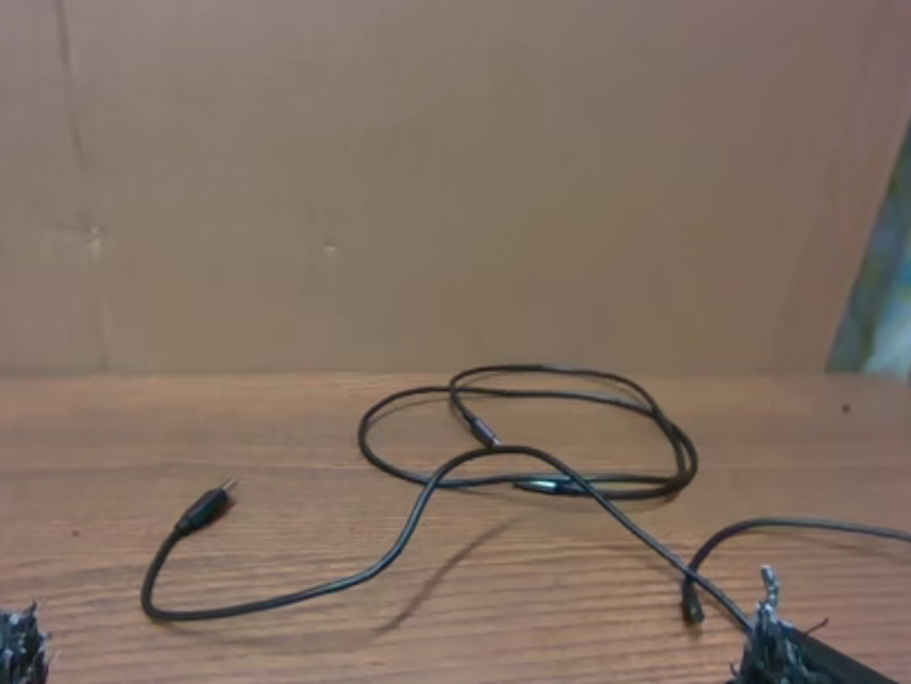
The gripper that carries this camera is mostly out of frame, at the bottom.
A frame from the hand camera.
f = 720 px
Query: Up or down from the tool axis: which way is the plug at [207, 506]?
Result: down
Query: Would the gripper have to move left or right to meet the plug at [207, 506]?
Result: left
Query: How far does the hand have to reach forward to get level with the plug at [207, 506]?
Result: 287mm
